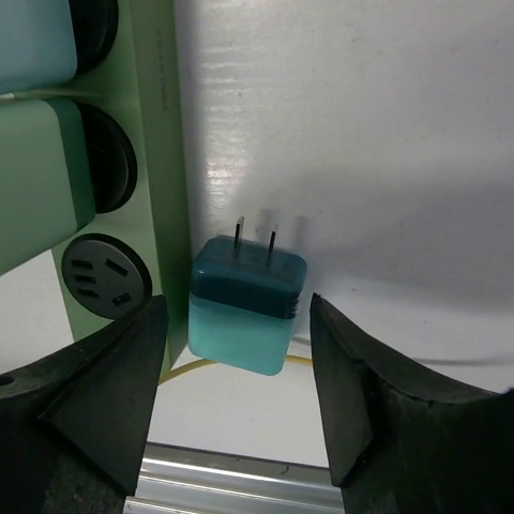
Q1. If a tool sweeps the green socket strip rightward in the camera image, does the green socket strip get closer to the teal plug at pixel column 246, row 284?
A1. yes

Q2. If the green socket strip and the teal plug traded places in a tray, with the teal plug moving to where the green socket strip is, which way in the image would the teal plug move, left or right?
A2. left

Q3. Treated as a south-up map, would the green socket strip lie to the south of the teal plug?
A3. yes

